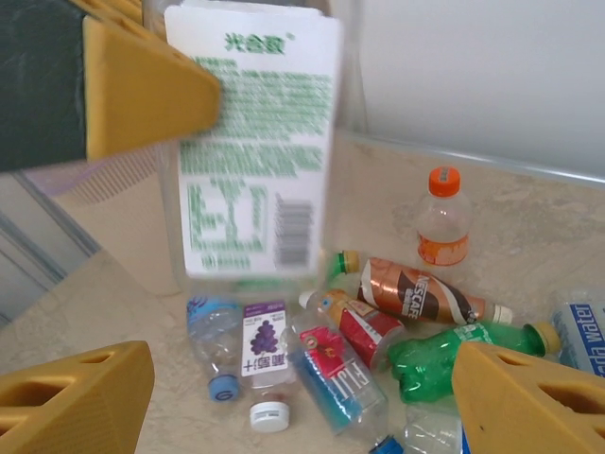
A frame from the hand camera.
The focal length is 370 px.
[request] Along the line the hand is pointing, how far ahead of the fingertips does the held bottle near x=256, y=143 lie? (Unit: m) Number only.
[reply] 0.061
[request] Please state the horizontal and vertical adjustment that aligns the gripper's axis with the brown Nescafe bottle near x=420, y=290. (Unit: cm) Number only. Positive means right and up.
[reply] [12.8, -17.7]
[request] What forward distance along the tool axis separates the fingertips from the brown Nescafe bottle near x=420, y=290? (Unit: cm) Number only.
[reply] 26.6
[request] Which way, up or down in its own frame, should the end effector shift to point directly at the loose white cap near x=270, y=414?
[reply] down
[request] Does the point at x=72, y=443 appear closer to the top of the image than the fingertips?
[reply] no
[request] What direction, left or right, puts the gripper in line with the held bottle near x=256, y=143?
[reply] left
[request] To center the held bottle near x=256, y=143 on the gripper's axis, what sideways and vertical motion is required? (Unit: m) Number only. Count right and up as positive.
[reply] [-0.017, 0.039]
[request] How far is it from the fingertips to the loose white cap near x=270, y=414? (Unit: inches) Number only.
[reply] 12.5
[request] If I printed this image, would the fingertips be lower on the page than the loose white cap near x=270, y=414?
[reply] no
